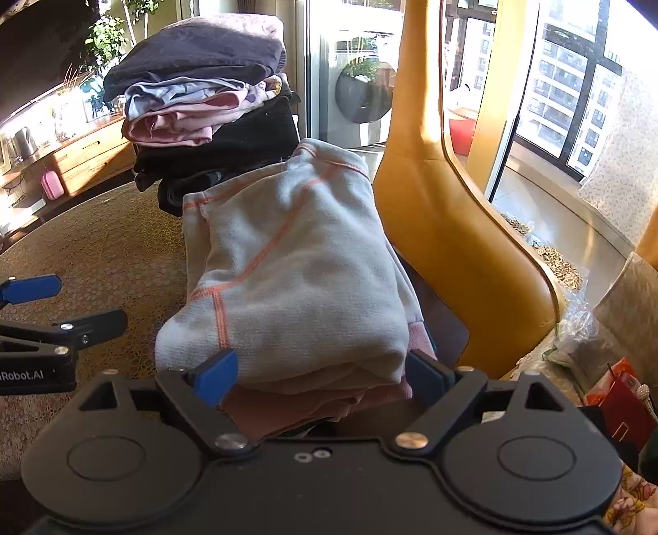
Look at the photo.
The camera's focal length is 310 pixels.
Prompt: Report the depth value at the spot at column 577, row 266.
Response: 129.2 cm.

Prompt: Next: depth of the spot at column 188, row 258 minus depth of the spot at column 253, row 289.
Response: 6.3 cm.

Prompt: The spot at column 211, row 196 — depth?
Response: 32.0 cm.

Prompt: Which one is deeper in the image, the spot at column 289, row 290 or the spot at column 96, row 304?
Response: The spot at column 96, row 304.

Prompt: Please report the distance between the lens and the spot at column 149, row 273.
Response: 47.5 cm.

